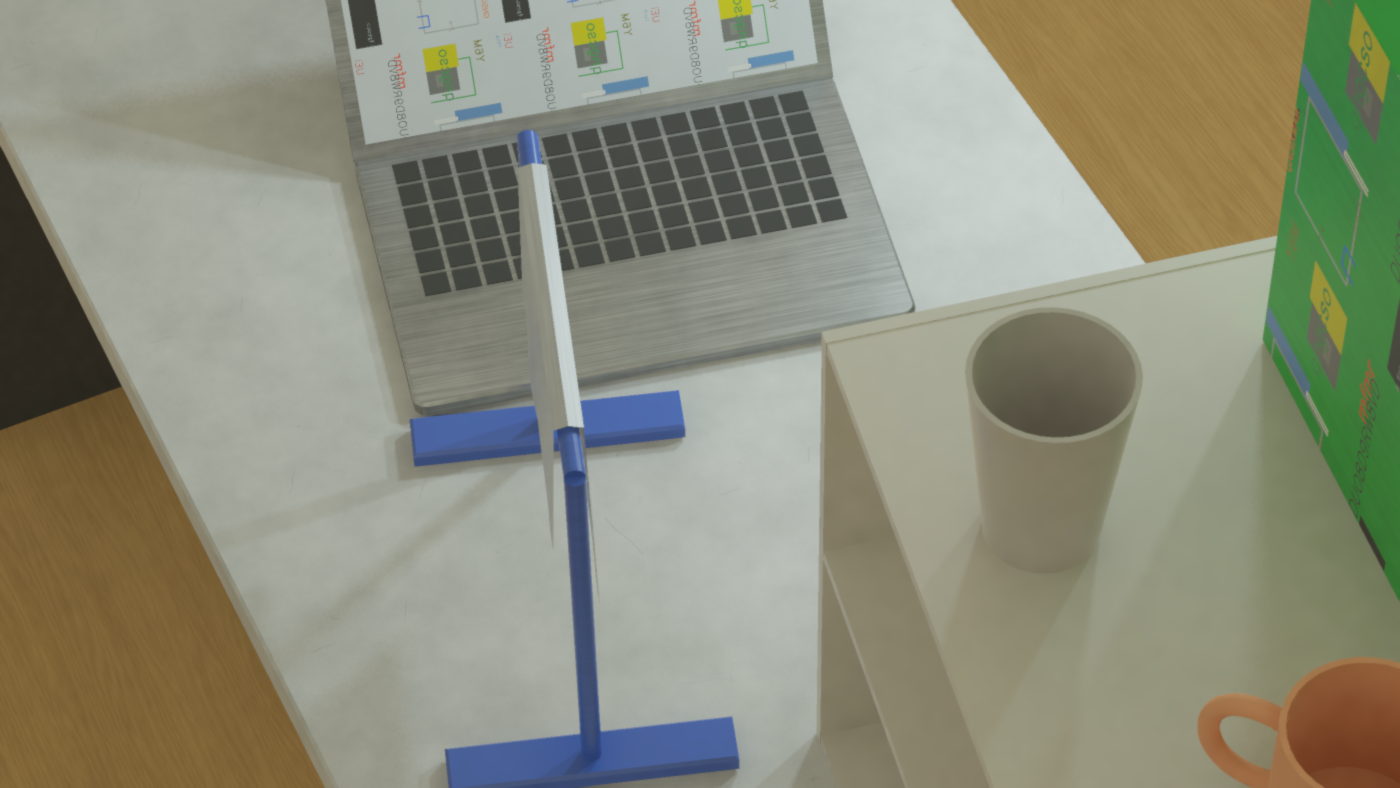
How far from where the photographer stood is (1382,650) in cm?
184.0

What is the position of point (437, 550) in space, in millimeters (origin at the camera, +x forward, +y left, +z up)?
(2316, 151, -90)

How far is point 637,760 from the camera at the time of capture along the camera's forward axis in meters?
2.205

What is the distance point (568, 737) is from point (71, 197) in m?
0.527

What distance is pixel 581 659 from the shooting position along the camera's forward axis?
6.999ft

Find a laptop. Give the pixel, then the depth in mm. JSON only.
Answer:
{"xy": [646, 177], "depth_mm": 2485}

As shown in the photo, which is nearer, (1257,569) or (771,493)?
(1257,569)

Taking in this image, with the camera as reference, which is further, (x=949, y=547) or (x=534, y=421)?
(x=534, y=421)

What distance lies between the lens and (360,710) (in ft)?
7.362

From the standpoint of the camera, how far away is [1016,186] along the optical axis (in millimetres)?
2492

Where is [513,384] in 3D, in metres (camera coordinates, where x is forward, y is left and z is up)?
(2.379, 0.110, 0.006)

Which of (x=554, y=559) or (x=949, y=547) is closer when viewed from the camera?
(x=949, y=547)

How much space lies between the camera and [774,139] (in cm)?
250.4

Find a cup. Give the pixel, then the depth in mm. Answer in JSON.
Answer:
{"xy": [1054, 397], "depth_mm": 1864}

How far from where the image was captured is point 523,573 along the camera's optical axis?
7.559 feet

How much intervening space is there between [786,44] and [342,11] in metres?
0.280

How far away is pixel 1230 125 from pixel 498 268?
1210 mm

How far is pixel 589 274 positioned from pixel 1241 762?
0.767 meters

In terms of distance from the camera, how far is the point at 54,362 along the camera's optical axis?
325.7 centimetres
